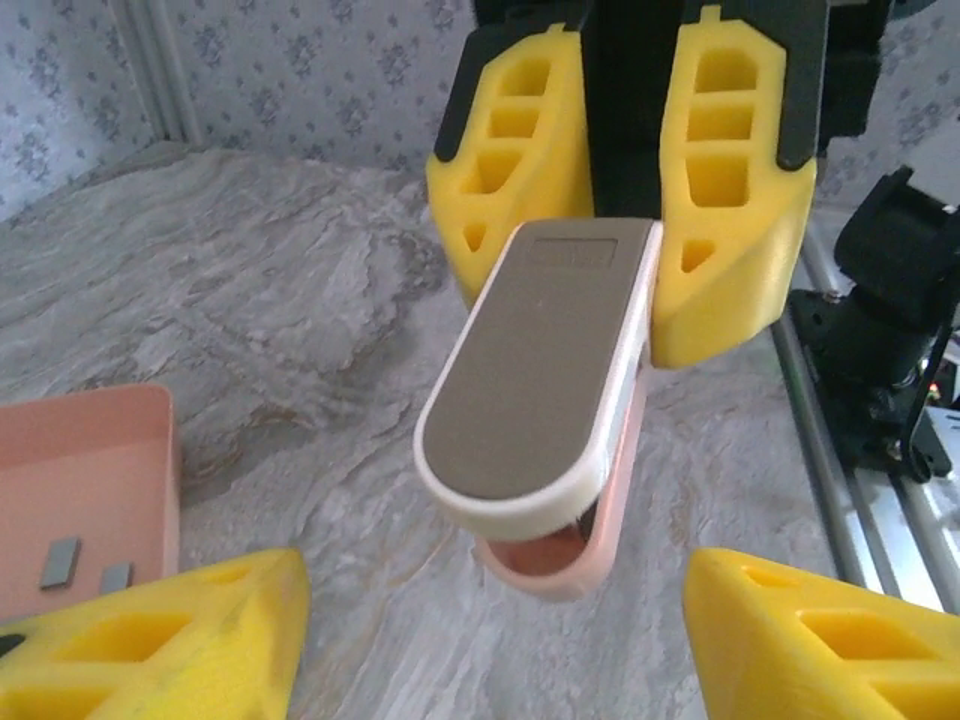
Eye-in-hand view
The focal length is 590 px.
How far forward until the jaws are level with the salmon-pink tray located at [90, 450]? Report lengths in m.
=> Roughly 0.23 m
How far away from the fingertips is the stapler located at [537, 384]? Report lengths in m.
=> Roughly 0.03 m
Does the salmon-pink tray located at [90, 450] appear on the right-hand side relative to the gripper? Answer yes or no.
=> No
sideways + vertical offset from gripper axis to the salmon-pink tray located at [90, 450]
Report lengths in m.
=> Left 0.25 m and down 0.14 m
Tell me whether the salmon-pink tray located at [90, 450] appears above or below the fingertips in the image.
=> Above
